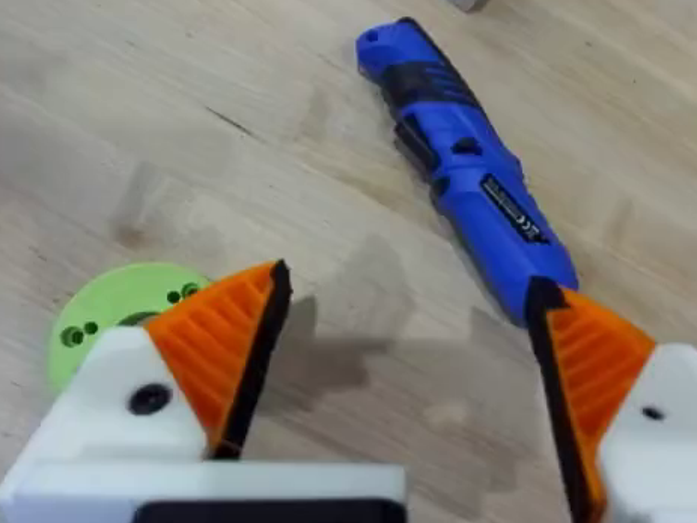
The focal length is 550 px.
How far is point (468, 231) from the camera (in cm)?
30.8
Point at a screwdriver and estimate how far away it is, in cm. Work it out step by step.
Location: (465, 165)
Endpoints: (430, 187), (501, 141)
Size in the image = sqrt((501 - 430)**2 + (187 - 141)**2) = 85 px
True size ~ 4.7 cm
Depth = focal length * true size / size in the image = 550 * 4.7 / 85 = 30.4 cm
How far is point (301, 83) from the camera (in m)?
0.333
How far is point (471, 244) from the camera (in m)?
0.310
